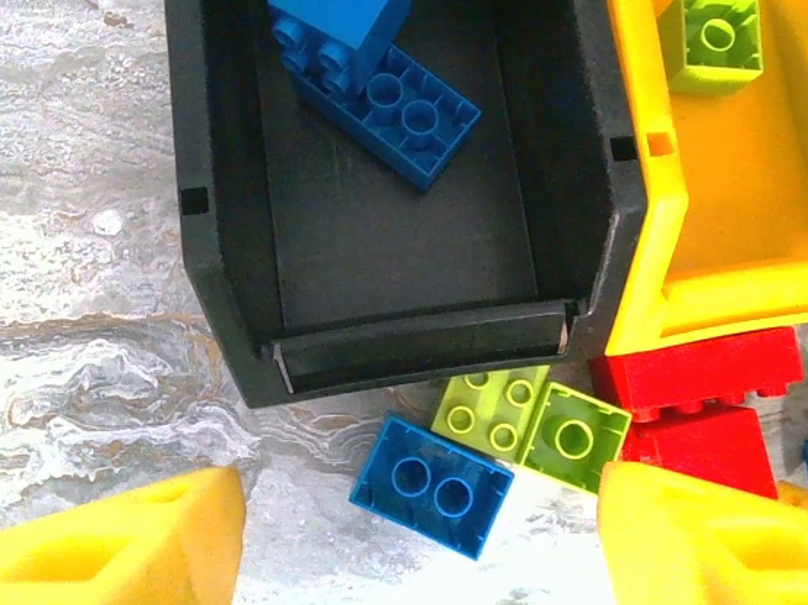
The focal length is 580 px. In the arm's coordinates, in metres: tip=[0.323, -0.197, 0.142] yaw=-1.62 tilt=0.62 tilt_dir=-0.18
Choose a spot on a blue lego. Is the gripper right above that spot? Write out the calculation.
Blue lego: at (431, 482)
Spot straight below the gripper: (391, 433)
Gap right in the image ≈ 0.014 m
Gap up in the image ≈ -0.017 m
Image right, in the arm's axes = (cos(yaw), sin(yaw)) = (cos(-1.62), sin(-1.62)) = (-0.049, -0.999)
Image up, in the arm's axes = (-sin(yaw), cos(yaw)) = (0.999, -0.049)
Move = gap right * image right + gap up * image up = 0.014 * (-0.049, -0.999) + (-0.017) * (0.999, -0.049) = (-0.018, -0.013) m
Target = tip + move = (0.323, -0.197) + (-0.018, -0.013) = (0.305, -0.210) m
Length of the move = sqrt((-0.018)^2 + (-0.013)^2) = 0.022 m
Lined up (within 0.02 m)? 0.022 >= 0.02, so no
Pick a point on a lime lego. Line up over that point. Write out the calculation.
Lime lego: at (710, 40)
Spot straight below the gripper: (391, 433)
Gap right in the image ≈ 0.125 m
Gap up in the image ≈ 0.149 m
Image right, in the arm's axes = (cos(yaw), sin(yaw)) = (cos(-1.62), sin(-1.62)) = (-0.049, -0.999)
Image up, in the arm's axes = (-sin(yaw), cos(yaw)) = (0.999, -0.049)
Move = gap right * image right + gap up * image up = 0.125 * (-0.049, -0.999) + 0.149 * (0.999, -0.049) = (0.143, -0.132) m
Target = tip + move = (0.323, -0.197) + (0.143, -0.132) = (0.466, -0.329) m
Length of the move = sqrt(0.143^2 + (-0.132)^2) = 0.195 m
Lined up to begin with (within 0.02 m)? 0.195 >= 0.02, so no
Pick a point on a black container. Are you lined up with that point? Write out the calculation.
Black container: at (192, 149)
Spot straight below the gripper: (391, 433)
Gap right in the image ≈ -0.054 m
Gap up in the image ≈ 0.076 m
Image right, in the arm's axes = (cos(yaw), sin(yaw)) = (cos(-1.62), sin(-1.62)) = (-0.049, -0.999)
Image up, in the arm's axes = (-sin(yaw), cos(yaw)) = (0.999, -0.049)
Move = gap right * image right + gap up * image up = -0.054 * (-0.049, -0.999) + 0.076 * (0.999, -0.049) = (0.079, 0.050) m
Target = tip + move = (0.323, -0.197) + (0.079, 0.050) = (0.402, -0.147) m
Length of the move = sqrt(0.079^2 + 0.050^2) = 0.093 m
Lined up (within 0.02 m)? 0.093 >= 0.02, so no
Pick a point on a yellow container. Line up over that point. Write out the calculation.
Yellow container: at (667, 222)
Spot straight below the gripper: (391, 433)
Gap right in the image ≈ 0.071 m
Gap up in the image ≈ 0.060 m
Image right, in the arm's axes = (cos(yaw), sin(yaw)) = (cos(-1.62), sin(-1.62)) = (-0.049, -0.999)
Image up, in the arm's axes = (-sin(yaw), cos(yaw)) = (0.999, -0.049)
Move = gap right * image right + gap up * image up = 0.071 * (-0.049, -0.999) + 0.060 * (0.999, -0.049) = (0.056, -0.074) m
Target = tip + move = (0.323, -0.197) + (0.056, -0.074) = (0.379, -0.271) m
Length of the move = sqrt(0.056^2 + (-0.074)^2) = 0.093 m
Lined up to begin with (within 0.02 m)? 0.093 >= 0.02, so no
